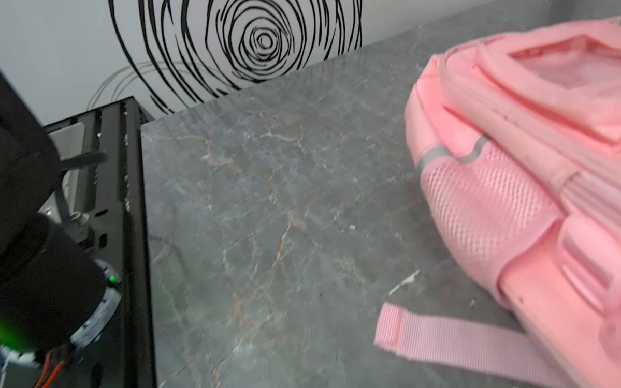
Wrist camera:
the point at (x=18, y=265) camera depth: 18 centimeters
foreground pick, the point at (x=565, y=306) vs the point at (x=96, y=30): The point at (x=565, y=306)
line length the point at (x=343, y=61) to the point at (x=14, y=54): 36 centimeters
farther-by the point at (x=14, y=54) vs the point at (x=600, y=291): 31 centimeters
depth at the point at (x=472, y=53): 24 centimeters
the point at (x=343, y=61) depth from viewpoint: 46 centimeters
